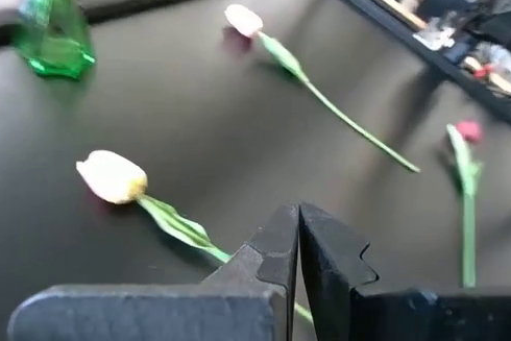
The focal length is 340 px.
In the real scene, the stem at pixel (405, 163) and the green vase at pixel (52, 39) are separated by 42.9 cm, point to point.
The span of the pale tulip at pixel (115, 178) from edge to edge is 3.7 cm.
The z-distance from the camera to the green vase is 31.7 cm.
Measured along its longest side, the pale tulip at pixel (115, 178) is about 5.4 cm.
